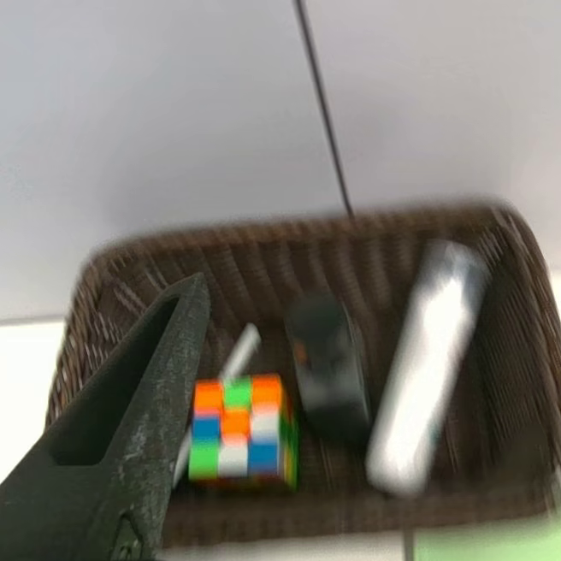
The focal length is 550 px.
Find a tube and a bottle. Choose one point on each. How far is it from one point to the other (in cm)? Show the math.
Tube: pixel (425, 368), depth ~ 38.5 cm
Bottle: pixel (327, 377), depth ~ 30.4 cm
Gap across the image ~ 6.4 cm
Depth gap = 38.5 - 30.4 = 8.1 cm
Total distance = sqrt(gap across the image**2 + depth gap**2) = sqrt(6.4**2 + 8.1**2) = 10.3 cm
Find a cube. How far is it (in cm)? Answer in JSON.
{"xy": [238, 418], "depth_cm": 34.4}
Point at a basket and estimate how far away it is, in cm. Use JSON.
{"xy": [534, 343], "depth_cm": 31.1}
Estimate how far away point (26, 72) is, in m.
0.28
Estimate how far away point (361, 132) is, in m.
0.32
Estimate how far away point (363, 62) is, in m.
0.28
